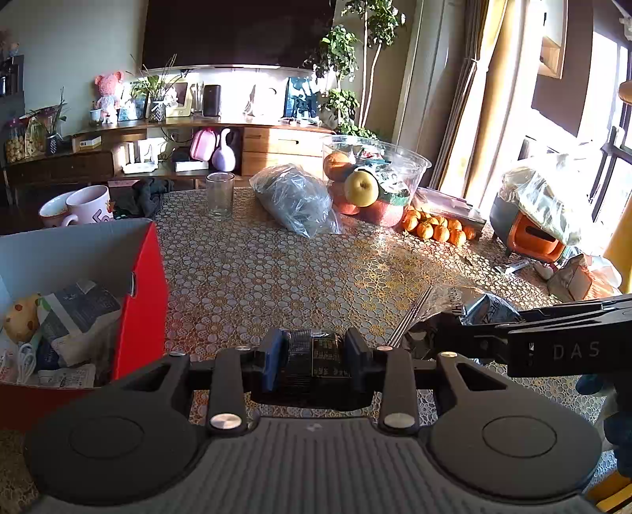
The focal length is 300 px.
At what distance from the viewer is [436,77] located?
1.325 meters

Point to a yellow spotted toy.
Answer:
[20,322]

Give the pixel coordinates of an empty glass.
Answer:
(220, 196)

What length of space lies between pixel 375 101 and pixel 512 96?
0.856 meters

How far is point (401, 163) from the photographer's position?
1.857 feet

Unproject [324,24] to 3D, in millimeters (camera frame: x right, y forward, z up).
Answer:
(71, 1381, 1472)

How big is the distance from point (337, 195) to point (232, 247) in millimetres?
241

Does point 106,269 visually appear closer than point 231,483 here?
No

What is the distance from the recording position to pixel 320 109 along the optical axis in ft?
5.537

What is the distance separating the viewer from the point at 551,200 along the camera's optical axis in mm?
474

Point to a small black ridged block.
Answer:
(314, 356)

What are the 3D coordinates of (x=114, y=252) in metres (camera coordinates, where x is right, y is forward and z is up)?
(-0.235, 0.293, 0.014)

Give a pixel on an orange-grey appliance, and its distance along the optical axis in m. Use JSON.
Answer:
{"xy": [529, 225], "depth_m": 0.531}

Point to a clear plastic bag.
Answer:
(296,200)

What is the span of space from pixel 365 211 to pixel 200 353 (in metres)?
0.429

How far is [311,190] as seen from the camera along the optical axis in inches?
20.12

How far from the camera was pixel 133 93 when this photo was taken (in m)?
1.457

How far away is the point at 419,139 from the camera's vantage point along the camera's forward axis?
5.139 feet

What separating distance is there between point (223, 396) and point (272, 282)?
343mm

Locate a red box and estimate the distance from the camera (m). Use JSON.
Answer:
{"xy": [142, 285], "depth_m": 0.238}

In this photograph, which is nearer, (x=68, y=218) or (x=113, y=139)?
(x=68, y=218)

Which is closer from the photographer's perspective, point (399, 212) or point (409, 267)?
point (409, 267)

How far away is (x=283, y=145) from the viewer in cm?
159.1
